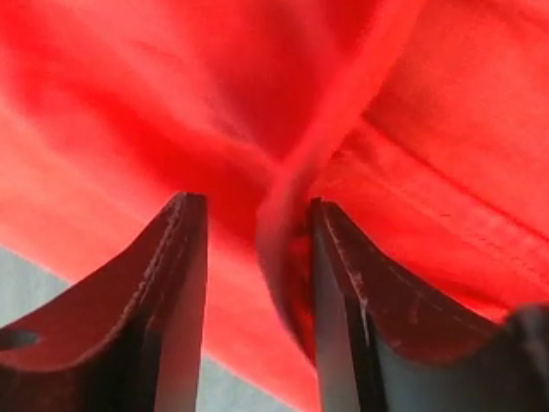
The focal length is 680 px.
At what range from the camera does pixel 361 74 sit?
0.132 meters

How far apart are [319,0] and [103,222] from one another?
0.105 meters

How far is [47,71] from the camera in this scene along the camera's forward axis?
0.157 m

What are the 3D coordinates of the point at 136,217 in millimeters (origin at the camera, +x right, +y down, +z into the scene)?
(-38, 3, 185)

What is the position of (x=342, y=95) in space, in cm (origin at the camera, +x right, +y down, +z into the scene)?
(1.4, -2.3, 13.6)

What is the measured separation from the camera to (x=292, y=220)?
16.2 cm

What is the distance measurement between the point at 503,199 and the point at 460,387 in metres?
0.109

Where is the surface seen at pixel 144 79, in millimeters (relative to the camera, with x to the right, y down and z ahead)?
(-30, -29, 151)

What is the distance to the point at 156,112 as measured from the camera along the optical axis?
157mm

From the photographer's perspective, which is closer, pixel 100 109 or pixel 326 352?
pixel 326 352

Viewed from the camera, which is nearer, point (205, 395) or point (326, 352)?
point (326, 352)

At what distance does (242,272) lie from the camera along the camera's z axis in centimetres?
18.3

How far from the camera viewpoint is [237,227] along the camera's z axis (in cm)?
17.0

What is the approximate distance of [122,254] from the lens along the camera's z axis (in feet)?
0.347

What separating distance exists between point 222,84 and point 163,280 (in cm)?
5.9

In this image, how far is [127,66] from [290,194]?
1.87 inches

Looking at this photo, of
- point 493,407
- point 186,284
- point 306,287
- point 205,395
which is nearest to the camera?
point 493,407

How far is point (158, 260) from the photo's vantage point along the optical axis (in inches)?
4.07

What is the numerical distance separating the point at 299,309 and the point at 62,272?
9.3 cm

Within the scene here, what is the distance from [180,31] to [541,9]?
0.070 metres

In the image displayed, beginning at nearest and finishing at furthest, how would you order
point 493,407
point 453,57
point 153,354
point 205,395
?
point 493,407 → point 153,354 → point 453,57 → point 205,395

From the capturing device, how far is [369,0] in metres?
0.126

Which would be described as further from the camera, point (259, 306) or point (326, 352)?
point (259, 306)
